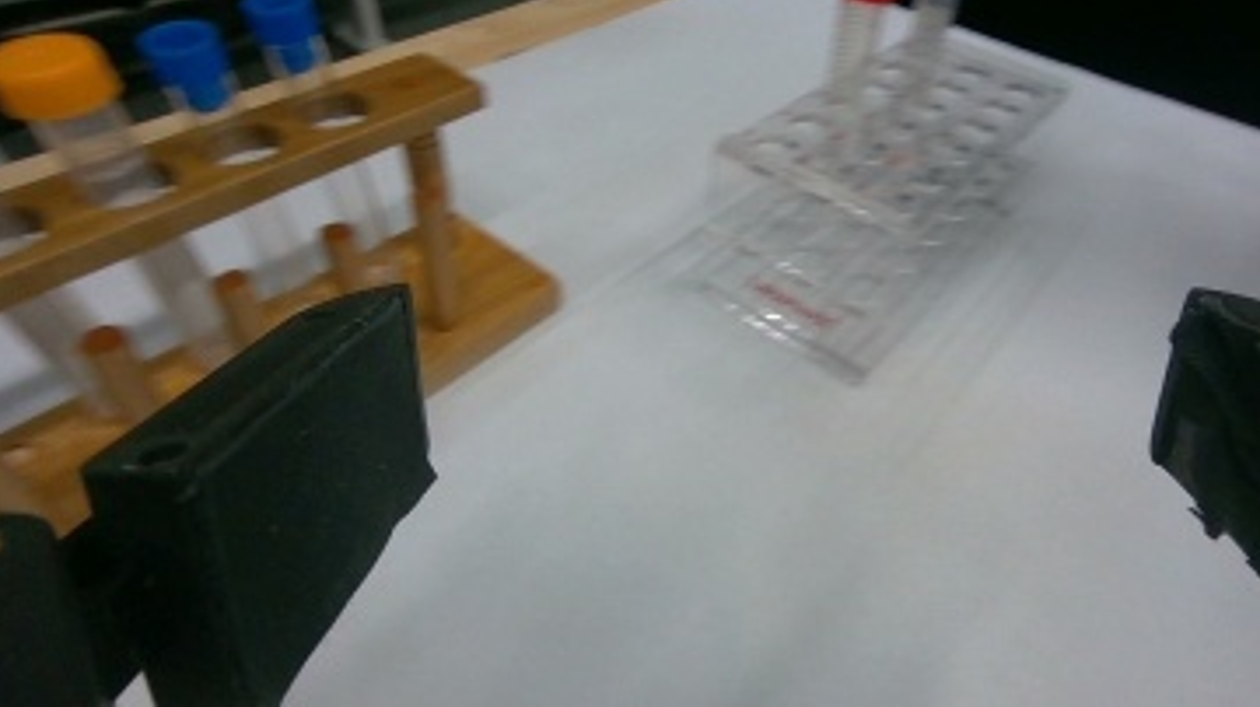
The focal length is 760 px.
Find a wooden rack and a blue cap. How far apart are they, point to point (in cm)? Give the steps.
Wooden rack: pixel (484, 292), depth ≈ 28.6 cm
Blue cap: pixel (183, 50), depth ≈ 18.9 cm
Gap across the image ≈ 7.7 cm
Depth gap = 28.6 − 18.9 = 9.7 cm
Distance = √(gap across the image² + depth gap²) = √(7.7² + 9.7²) = 12.4 cm
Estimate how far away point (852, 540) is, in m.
0.239
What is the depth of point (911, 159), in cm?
28.2
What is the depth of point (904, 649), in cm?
21.3
